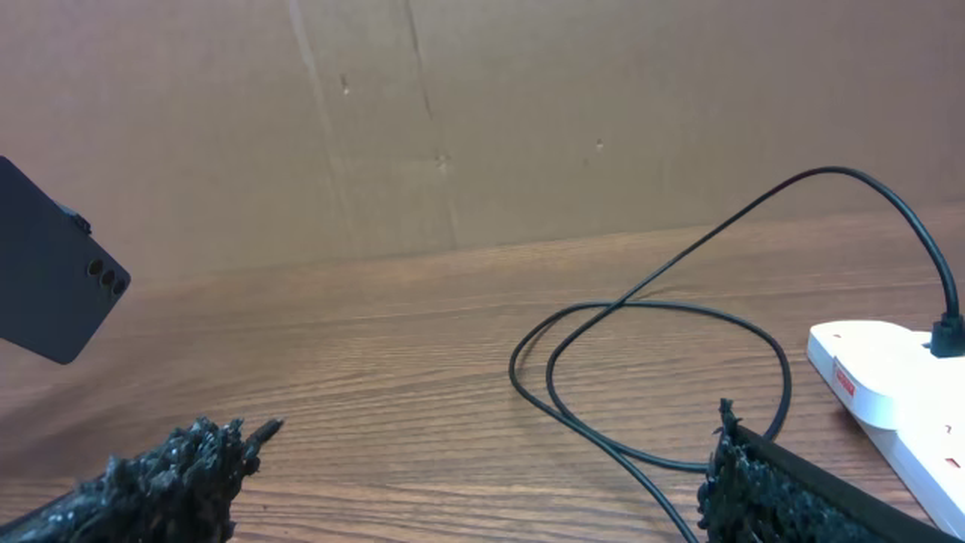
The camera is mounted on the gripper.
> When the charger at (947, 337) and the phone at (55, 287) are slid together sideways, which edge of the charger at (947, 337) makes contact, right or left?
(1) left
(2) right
1
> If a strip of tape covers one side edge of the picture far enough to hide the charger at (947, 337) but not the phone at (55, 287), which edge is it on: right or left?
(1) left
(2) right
2
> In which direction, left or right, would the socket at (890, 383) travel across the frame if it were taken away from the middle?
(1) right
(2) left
1
